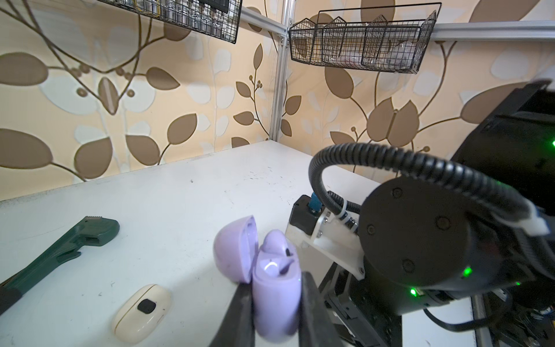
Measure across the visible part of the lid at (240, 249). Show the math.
Actual size ≈ 1.9 cm
Endpoints: (213, 249), (257, 249)
Apparent size = 257 - 213 = 44 px
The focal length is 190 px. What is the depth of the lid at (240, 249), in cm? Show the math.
Depth = focal length * actual size / apparent size = 190 * 1.9 / 44 = 8.2 cm
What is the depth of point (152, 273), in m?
0.276
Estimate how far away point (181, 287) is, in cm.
26.4
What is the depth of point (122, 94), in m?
0.468
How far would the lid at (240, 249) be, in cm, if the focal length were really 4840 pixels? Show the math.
Depth = focal length * actual size / apparent size = 4840 * 1.9 / 44 = 209.0 cm
